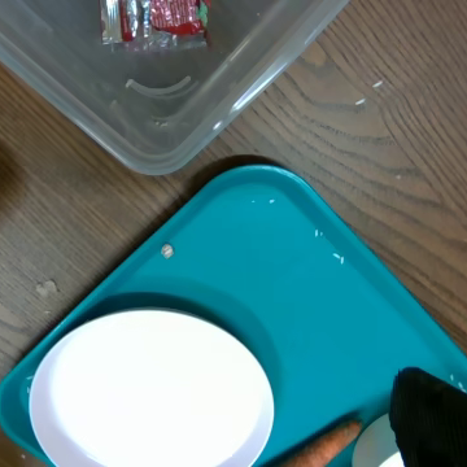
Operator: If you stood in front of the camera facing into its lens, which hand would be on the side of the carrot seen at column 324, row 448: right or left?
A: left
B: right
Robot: A
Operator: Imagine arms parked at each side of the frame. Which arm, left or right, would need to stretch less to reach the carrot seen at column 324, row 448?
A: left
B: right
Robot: B
